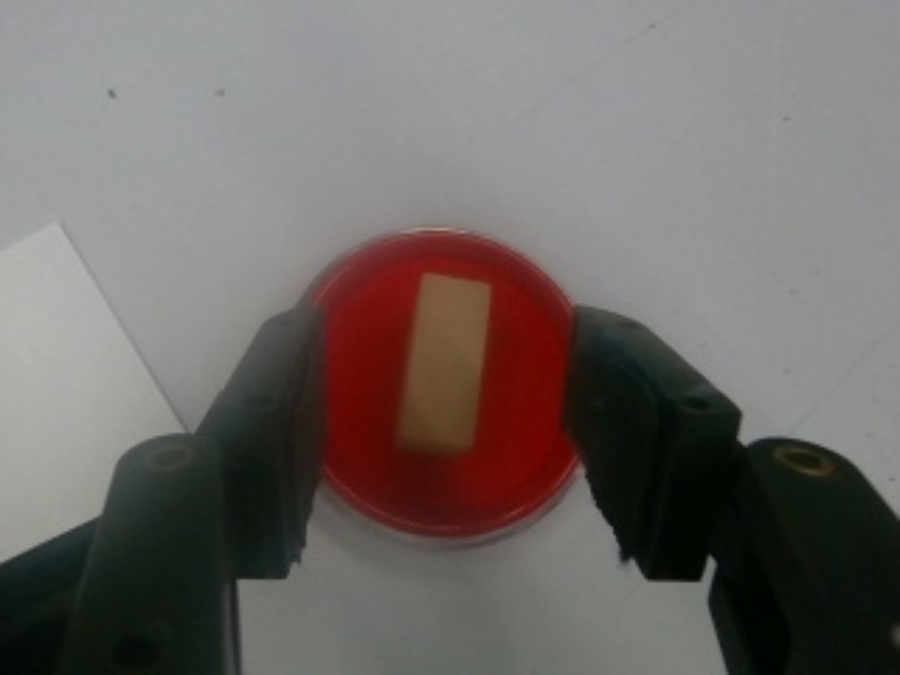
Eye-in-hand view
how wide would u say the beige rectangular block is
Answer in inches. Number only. 0.6
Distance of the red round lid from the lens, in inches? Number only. 5.7
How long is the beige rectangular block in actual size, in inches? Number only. 1.4
